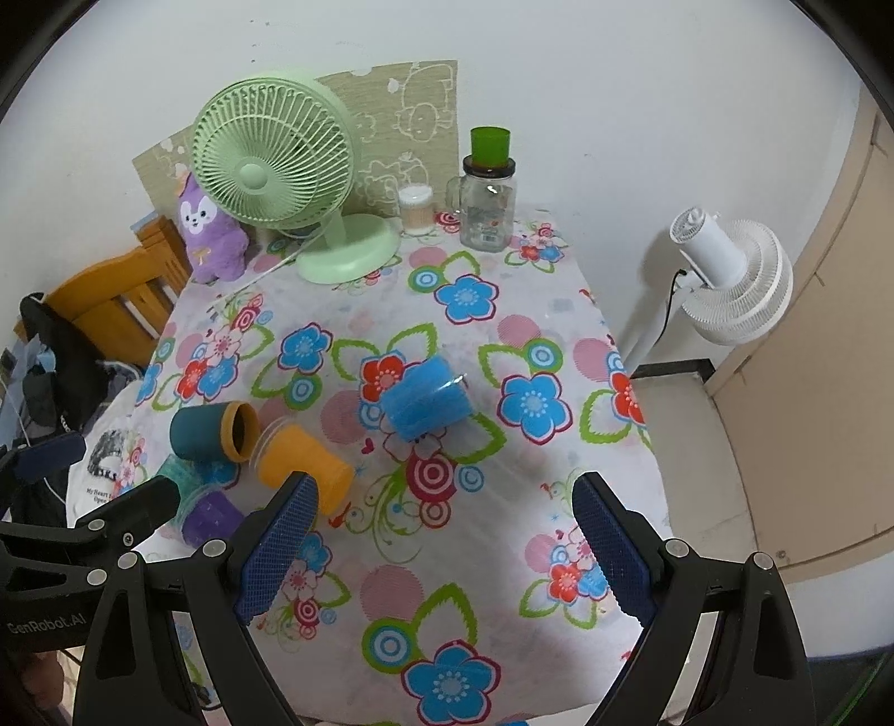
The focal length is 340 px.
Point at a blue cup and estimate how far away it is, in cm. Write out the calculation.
Position in the image: (428, 400)
Edge pixels: (387, 419), (462, 380)
Size in the image = sqrt((462 - 387)^2 + (419 - 380)^2) = 85 px
Actual size ≈ 7.6 cm
Distance = focal length * actual size / size in the image = 340 * 7.6 / 85 = 30.4 cm
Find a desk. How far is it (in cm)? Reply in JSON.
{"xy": [391, 603], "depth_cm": 26.0}
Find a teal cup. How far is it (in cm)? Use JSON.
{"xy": [213, 433], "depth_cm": 29.7}
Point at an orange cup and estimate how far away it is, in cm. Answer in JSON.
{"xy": [305, 461], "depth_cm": 27.6}
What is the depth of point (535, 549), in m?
0.28
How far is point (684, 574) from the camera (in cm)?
5.6
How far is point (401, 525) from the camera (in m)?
0.30
